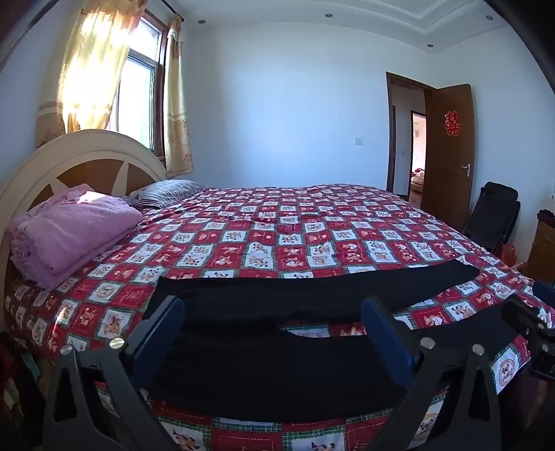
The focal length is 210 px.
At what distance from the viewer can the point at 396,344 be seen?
68mm

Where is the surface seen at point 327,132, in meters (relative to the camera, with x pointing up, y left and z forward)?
(1.229, -0.670, 2.228)

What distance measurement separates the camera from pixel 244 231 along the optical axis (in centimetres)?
74.8

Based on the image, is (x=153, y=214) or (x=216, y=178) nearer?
(x=153, y=214)

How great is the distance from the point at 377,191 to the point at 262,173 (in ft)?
4.661

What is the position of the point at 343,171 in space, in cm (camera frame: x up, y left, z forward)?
(78.6, -88.0, 239.2)

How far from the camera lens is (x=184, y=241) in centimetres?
69.4

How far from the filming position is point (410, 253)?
58.3 centimetres

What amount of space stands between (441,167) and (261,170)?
2.449 meters

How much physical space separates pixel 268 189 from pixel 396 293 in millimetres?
1312

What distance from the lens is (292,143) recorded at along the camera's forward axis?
2.301 m

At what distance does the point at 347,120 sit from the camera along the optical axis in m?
2.148

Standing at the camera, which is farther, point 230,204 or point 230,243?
point 230,204

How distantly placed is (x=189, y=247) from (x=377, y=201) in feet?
3.474

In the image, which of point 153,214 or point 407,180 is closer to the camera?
point 153,214

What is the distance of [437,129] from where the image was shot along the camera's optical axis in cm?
196.2

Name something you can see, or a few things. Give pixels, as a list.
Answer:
- red double-happiness paper sign (452, 124)
- brown door (451, 153)

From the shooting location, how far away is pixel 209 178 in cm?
246.0
